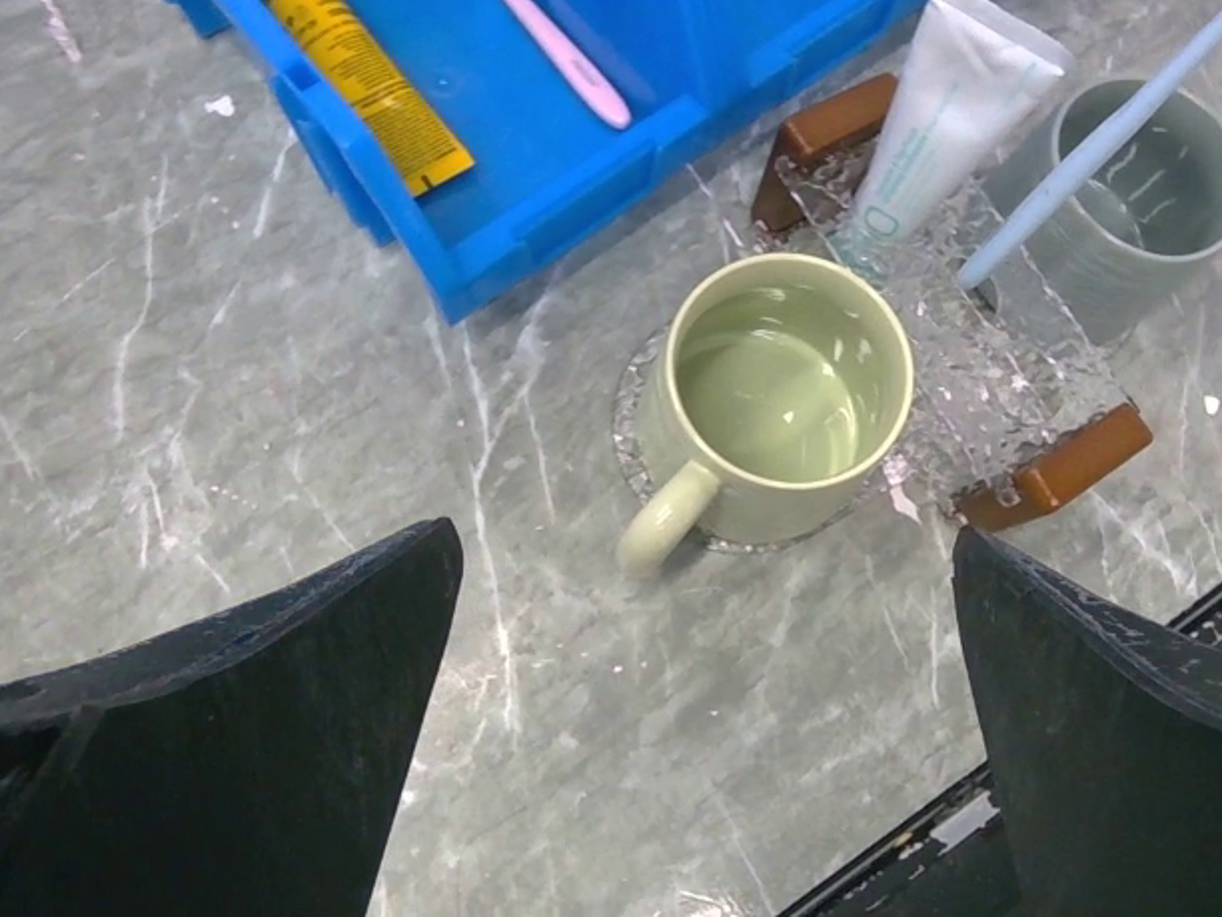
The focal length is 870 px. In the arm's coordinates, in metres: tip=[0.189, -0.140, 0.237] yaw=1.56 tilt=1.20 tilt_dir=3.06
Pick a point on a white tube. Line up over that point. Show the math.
White tube: pixel (985, 62)
Going straight down, the gripper lands at: (630, 643)
Error right in the image ≈ 0.096 m
Error up in the image ≈ 0.173 m
Image right, in the arm's axes = (cos(yaw), sin(yaw)) = (cos(1.56), sin(1.56)) = (0.011, 1.000)
Image up, in the arm's axes = (-sin(yaw), cos(yaw)) = (-1.000, 0.011)
Move = error right · image right + error up · image up = 0.096 · (0.011, 1.000) + 0.173 · (-1.000, 0.011) = (-0.172, 0.098) m
New position = tip + move = (0.189, -0.140) + (-0.172, 0.098) = (0.017, -0.042) m
Distance to move = √((-0.172)² + 0.098²) = 0.198 m
Lined up to begin with (within 0.02 m)? 0.198 ≥ 0.02, so no
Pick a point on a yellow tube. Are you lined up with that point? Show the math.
Yellow tube: pixel (308, 6)
Going straight down, the gripper lands at: (630, 643)
Error right in the image ≈ -0.161 m
Error up in the image ≈ 0.273 m
Image right, in the arm's axes = (cos(yaw), sin(yaw)) = (cos(1.56), sin(1.56)) = (0.011, 1.000)
Image up, in the arm's axes = (-sin(yaw), cos(yaw)) = (-1.000, 0.011)
Move = error right · image right + error up · image up = -0.161 · (0.011, 1.000) + 0.273 · (-1.000, 0.011) = (-0.275, -0.158) m
New position = tip + move = (0.189, -0.140) + (-0.275, -0.158) = (-0.086, -0.298) m
Distance to move = √((-0.275)² + (-0.158)²) = 0.317 m
Lined up (within 0.02 m)? 0.317 ≥ 0.02, so no
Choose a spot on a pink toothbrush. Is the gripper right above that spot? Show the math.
Pink toothbrush: pixel (590, 86)
Going straight down, the gripper lands at: (630, 643)
Error right in the image ≈ -0.035 m
Error up in the image ≈ 0.262 m
Image right, in the arm's axes = (cos(yaw), sin(yaw)) = (cos(1.56), sin(1.56)) = (0.011, 1.000)
Image up, in the arm's axes = (-sin(yaw), cos(yaw)) = (-1.000, 0.011)
Move = error right · image right + error up · image up = -0.035 · (0.011, 1.000) + 0.262 · (-1.000, 0.011) = (-0.262, -0.032) m
New position = tip + move = (0.189, -0.140) + (-0.262, -0.032) = (-0.073, -0.172) m
Distance to move = √((-0.262)² + (-0.032)²) = 0.264 m
Lined up (within 0.02 m)? 0.264 ≥ 0.02, so no
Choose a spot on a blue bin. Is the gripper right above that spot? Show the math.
Blue bin: pixel (707, 32)
Going straight down, the gripper lands at: (630, 643)
Error right in the image ≈ 0.013 m
Error up in the image ≈ 0.235 m
Image right, in the arm's axes = (cos(yaw), sin(yaw)) = (cos(1.56), sin(1.56)) = (0.011, 1.000)
Image up, in the arm's axes = (-sin(yaw), cos(yaw)) = (-1.000, 0.011)
Move = error right · image right + error up · image up = 0.013 · (0.011, 1.000) + 0.235 · (-1.000, 0.011) = (-0.235, 0.016) m
New position = tip + move = (0.189, -0.140) + (-0.235, 0.016) = (-0.046, -0.124) m
Distance to move = √((-0.235)² + 0.016²) = 0.236 m
Lined up (within 0.02 m)? 0.236 ≥ 0.02, so no
